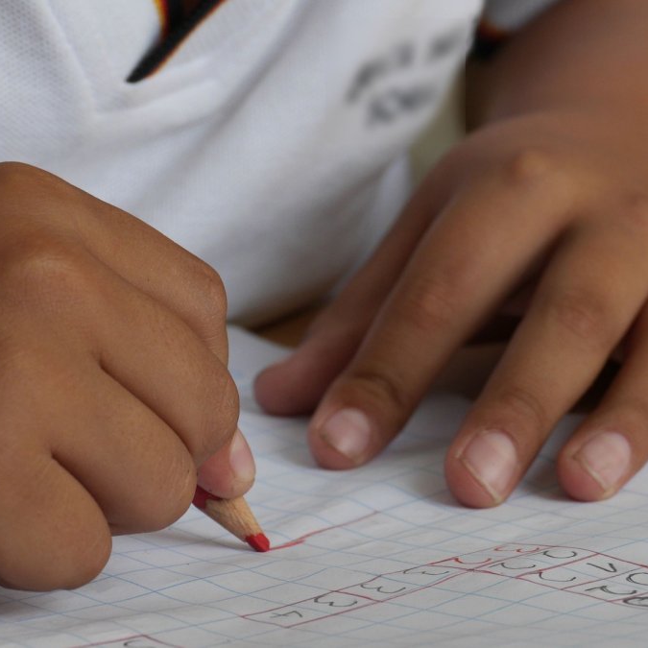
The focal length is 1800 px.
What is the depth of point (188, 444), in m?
0.285
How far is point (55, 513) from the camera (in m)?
0.268
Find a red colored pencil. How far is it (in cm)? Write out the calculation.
Position in the image: (232, 517)
Edge pixels: (197, 491), (268, 544)
Apparent size = sqrt((268 - 197)**2 + (544 - 491)**2) = 89 px
Physical size ~ 1.5 cm
Depth = focal length * physical size / apparent size = 1800 * 1.5 / 89 = 30.3 cm
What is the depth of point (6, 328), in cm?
26.7
